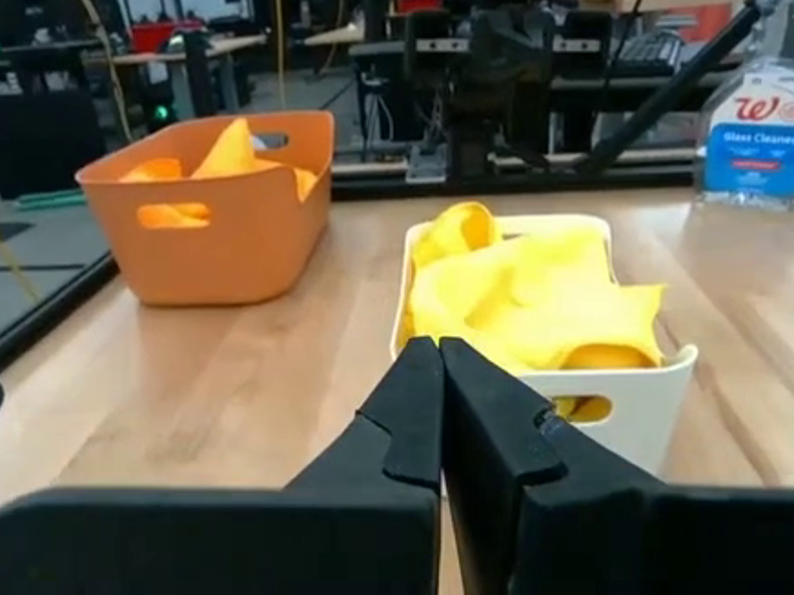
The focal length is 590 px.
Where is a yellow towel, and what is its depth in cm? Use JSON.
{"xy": [519, 293], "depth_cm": 34.5}
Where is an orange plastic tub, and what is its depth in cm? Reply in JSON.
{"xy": [228, 259], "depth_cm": 48.2}
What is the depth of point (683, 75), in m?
0.661
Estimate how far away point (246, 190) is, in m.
0.452
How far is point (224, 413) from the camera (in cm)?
37.2
